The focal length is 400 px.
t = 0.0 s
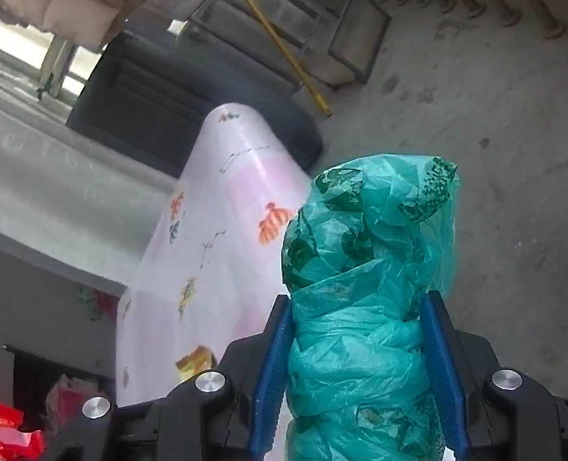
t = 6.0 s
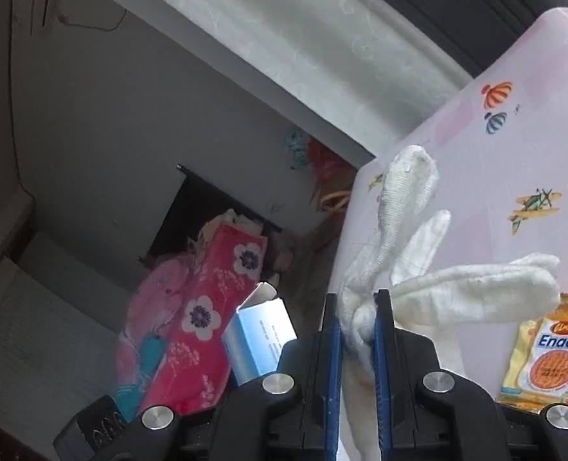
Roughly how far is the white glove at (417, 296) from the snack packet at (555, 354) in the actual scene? About 21.2 centimetres apart.
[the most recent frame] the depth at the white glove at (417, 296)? The white glove at (417, 296) sits about 11.8 centimetres away.
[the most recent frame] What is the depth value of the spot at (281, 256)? 266.7 centimetres from the camera.
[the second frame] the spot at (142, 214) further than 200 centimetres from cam Yes.
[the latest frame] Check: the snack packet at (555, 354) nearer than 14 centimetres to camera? No.
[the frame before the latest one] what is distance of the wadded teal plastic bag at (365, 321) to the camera Approximately 10.5 centimetres.
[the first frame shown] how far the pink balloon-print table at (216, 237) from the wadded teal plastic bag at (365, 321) Looks like 37.0 centimetres.
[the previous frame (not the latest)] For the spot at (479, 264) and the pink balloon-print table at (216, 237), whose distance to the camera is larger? The spot at (479, 264) is farther.
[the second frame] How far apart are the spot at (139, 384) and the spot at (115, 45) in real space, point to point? Best guess: 193.0 centimetres.
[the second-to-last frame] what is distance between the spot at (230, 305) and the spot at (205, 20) About 146.5 centimetres.
